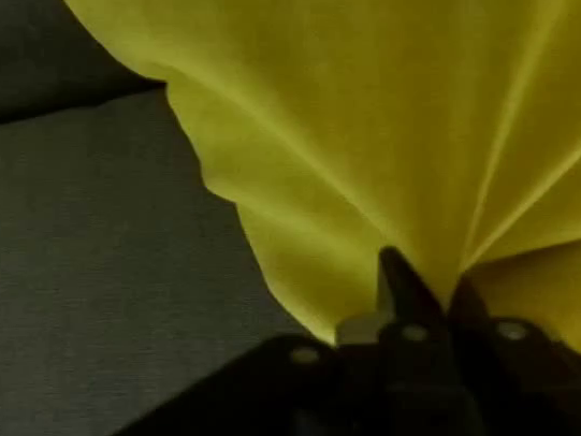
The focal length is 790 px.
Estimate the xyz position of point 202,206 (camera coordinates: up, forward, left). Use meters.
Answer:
(0.007, 0.489, 0.055)

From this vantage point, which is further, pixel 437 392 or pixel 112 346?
pixel 112 346

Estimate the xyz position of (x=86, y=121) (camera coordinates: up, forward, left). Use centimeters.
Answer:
(6.9, 56.0, 14.6)

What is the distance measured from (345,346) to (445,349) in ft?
0.06

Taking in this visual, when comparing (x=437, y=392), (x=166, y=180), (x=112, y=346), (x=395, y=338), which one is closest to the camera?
(x=437, y=392)

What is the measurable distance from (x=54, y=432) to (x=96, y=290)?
8.3 cm

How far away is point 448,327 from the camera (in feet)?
0.45

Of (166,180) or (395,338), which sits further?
(166,180)

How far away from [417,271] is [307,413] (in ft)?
0.15

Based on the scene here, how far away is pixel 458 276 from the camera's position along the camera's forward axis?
0.14m

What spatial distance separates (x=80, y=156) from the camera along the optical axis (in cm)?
53.0

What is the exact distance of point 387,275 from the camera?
6.05 inches

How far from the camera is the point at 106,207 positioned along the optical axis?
19.51 inches

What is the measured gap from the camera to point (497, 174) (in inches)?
5.27

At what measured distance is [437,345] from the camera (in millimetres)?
126

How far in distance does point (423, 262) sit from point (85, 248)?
37.0cm

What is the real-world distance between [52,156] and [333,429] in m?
0.45

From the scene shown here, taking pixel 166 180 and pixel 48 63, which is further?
pixel 48 63

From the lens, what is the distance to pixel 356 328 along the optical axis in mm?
139

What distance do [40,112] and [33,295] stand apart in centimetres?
20.8

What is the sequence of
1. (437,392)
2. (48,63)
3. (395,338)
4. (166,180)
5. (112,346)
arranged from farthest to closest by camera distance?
(48,63), (166,180), (112,346), (395,338), (437,392)

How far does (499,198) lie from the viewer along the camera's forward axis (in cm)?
13.3

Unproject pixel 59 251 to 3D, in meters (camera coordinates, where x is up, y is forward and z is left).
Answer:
(-0.021, 0.479, 0.141)
